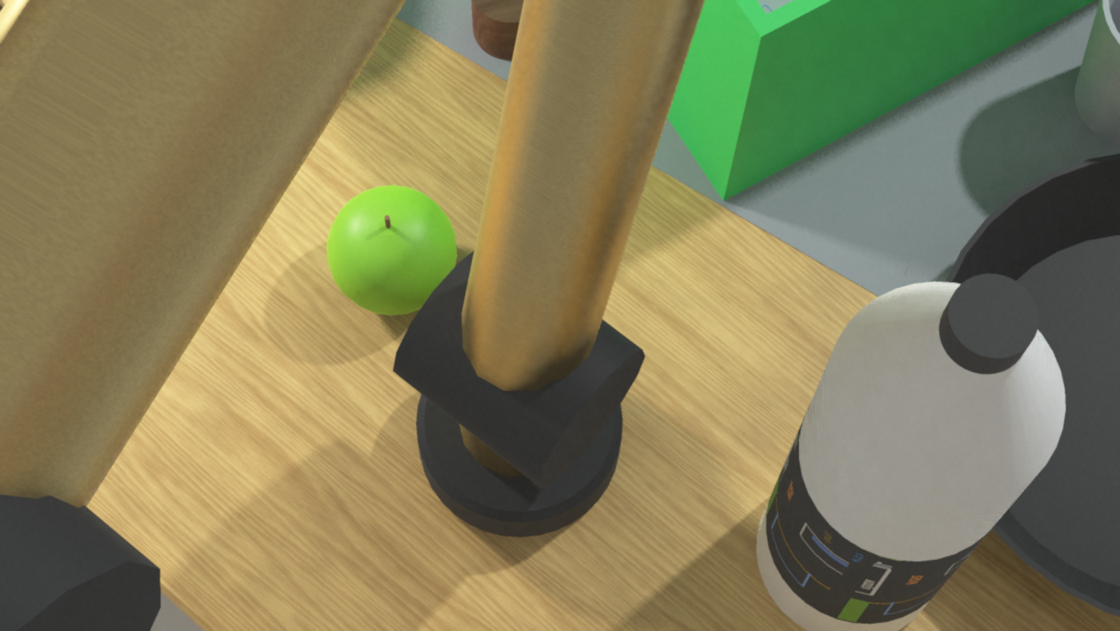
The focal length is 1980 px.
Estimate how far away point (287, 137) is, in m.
0.335
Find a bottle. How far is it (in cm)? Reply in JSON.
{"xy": [910, 452], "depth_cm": 69.8}
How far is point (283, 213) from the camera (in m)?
1.001
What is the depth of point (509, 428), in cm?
82.3
